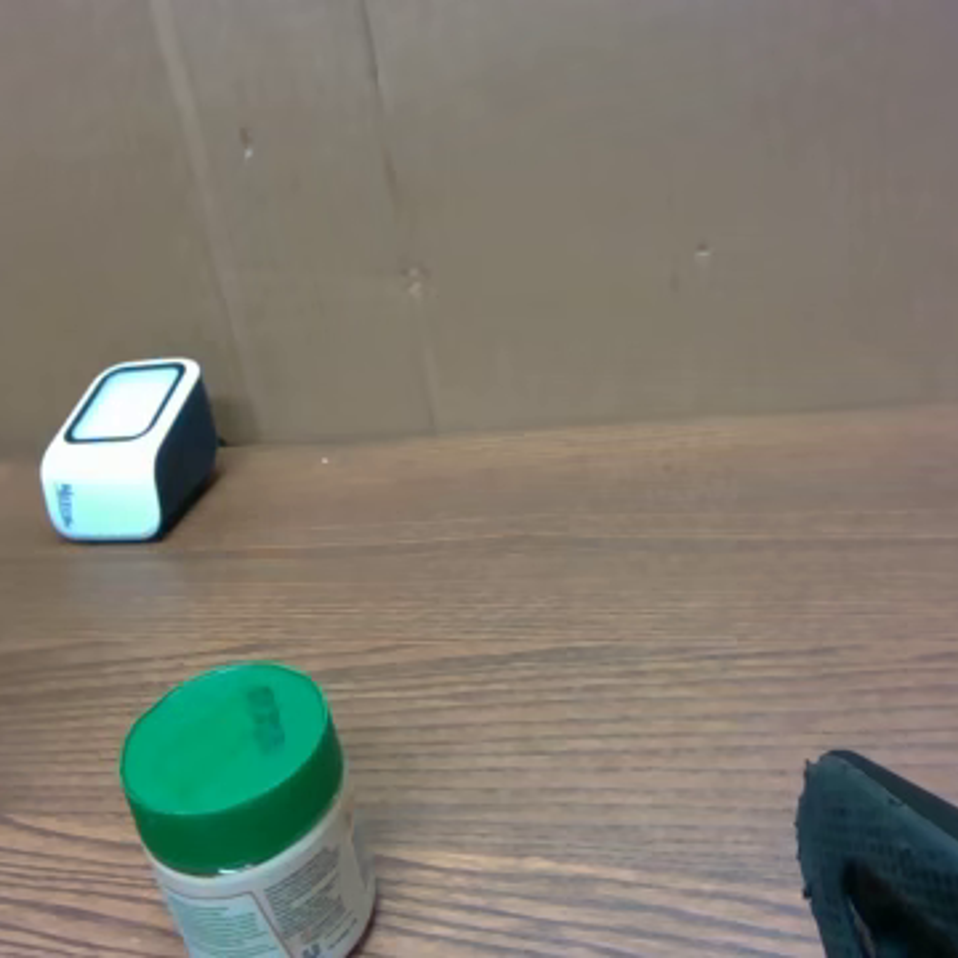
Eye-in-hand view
the jar lateral displacement (inches; positive means left)	1.8
TCP to the jar along tool axis (inches)	4.7
